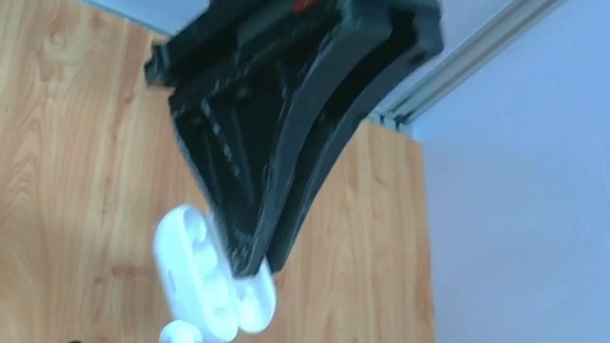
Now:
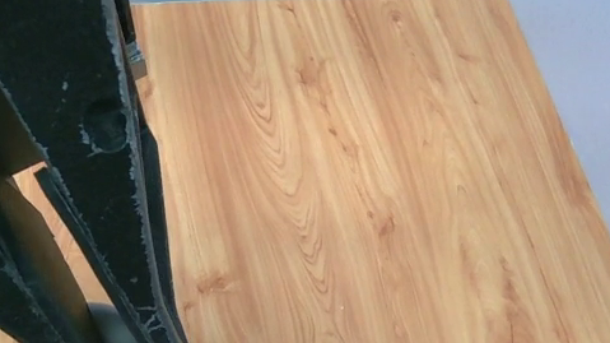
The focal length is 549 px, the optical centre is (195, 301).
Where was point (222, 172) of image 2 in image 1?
[165, 187]
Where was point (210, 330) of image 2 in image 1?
[110, 307]
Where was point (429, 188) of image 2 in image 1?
[320, 265]
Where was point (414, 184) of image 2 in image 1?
[310, 257]
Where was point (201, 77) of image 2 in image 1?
hidden
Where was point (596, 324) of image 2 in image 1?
out of view
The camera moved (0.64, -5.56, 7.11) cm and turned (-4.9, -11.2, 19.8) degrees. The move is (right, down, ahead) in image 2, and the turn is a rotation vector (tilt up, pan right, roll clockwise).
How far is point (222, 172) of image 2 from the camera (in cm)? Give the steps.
Match in image 1: (165, 187)
Lens distortion: small
Without the rotation = (165, 187) rotated by (4.9, 11.2, -19.8) degrees = (225, 136)
Disparity in y = 136 - 172 = -36 px
Pixels from centre = 136 - 301 = -165 px
Depth = (focal length * move down - pixels from centre * move ahead) / disparity = (549 * (-5.56) - (-165) * 7.11) / (-36) = (-3052.44 - (-1173.15)) / (-36) = -1879.29 / (-36) = 52.2 cm
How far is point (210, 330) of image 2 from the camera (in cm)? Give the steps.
Match in image 1: (110, 307)
Lens distortion: small
Without the rotation = (110, 307) rotated by (4.9, 11.2, -19.8) degrees = (215, 271)
Disparity in y = 271 - 330 = -59 px
Pixels from centre = 271 - 301 = -30 px
Depth = (focal length * move down - pixels from centre * move ahead) / disparity = (549 * (-5.56) - (-30) * 7.11) / (-59) = (-3052.44 - (-213.3)) / (-59) = -2839.14 / (-59) = 48.1 cm
